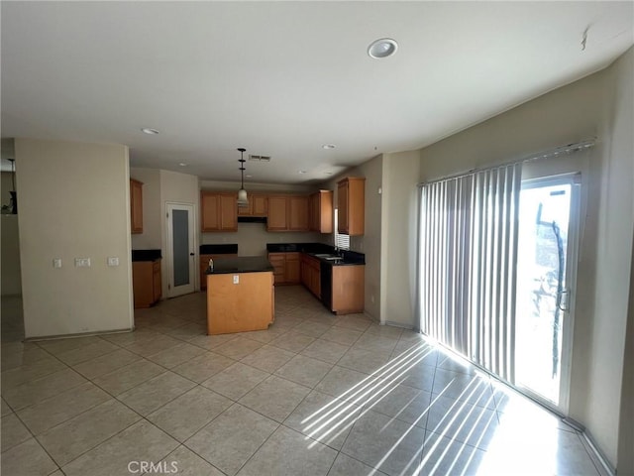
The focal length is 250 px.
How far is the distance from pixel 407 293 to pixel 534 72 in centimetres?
292

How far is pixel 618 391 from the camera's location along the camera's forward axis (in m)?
1.57

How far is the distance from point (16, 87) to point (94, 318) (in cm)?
298

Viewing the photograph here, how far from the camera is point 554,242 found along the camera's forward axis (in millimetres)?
2084

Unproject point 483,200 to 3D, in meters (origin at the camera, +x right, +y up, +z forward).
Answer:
(1.75, 0.39, 2.58)

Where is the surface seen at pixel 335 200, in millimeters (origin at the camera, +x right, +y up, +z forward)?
(444, 901, 5969)

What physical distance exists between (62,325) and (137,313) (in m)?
1.06

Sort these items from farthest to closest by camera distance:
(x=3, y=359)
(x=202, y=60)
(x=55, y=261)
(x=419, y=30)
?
(x=55, y=261) → (x=3, y=359) → (x=202, y=60) → (x=419, y=30)

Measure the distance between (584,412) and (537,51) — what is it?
260 centimetres

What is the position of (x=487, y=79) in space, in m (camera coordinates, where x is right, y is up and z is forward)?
(1.31, 1.21, 1.89)

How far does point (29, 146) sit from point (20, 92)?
1.74 m

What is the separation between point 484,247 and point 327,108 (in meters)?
2.16

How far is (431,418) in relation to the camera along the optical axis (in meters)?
2.04

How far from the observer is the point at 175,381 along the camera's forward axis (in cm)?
252

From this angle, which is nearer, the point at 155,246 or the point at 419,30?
the point at 419,30

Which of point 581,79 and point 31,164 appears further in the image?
point 31,164

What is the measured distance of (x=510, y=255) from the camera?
2.33 metres

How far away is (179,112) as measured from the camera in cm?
248

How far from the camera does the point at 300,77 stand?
1.86m

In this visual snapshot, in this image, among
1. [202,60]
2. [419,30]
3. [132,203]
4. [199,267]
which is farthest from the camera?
[199,267]

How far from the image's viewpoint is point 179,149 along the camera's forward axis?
3.73 meters

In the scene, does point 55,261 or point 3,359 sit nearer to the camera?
point 3,359

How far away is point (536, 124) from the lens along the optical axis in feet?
7.11
